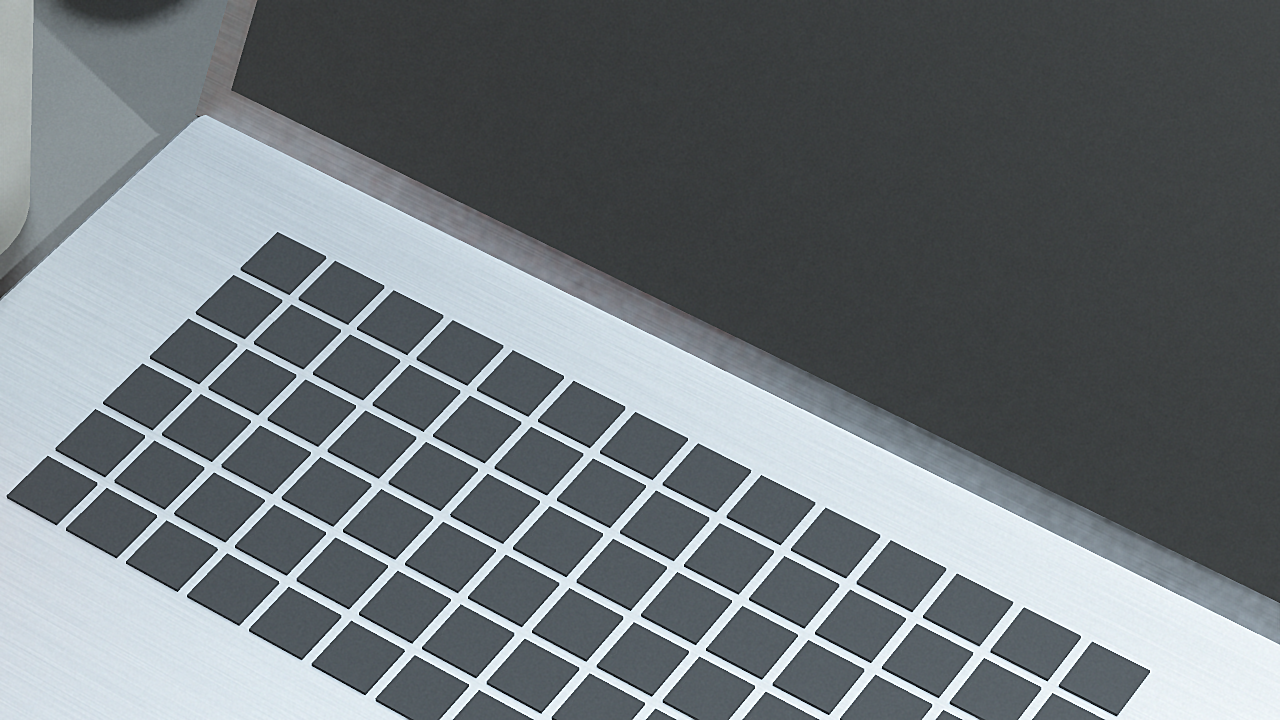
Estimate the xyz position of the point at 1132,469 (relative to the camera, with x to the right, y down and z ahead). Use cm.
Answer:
(12.0, 2.7, 100.3)

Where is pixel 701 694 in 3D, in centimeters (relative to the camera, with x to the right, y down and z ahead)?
(1.5, 8.0, 98.0)

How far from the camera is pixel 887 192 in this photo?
3.354 ft

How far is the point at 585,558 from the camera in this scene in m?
1.010

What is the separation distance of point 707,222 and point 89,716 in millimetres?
203

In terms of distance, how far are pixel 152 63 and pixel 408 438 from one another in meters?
0.171

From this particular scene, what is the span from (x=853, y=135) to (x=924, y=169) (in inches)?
0.82

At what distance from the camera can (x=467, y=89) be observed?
107.5 cm

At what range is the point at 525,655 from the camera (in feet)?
3.242

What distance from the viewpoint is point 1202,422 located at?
0.992 m

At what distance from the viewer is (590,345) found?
105.8 cm

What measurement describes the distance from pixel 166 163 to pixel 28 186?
3.7 cm

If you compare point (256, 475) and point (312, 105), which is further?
point (312, 105)

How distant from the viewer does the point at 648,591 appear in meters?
1.003

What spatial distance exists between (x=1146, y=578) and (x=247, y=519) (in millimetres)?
222

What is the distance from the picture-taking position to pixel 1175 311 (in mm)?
991

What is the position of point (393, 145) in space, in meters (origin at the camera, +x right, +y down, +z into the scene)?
(-0.065, -0.057, 1.089)

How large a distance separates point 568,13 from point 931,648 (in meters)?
0.194

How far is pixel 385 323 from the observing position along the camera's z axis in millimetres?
1062
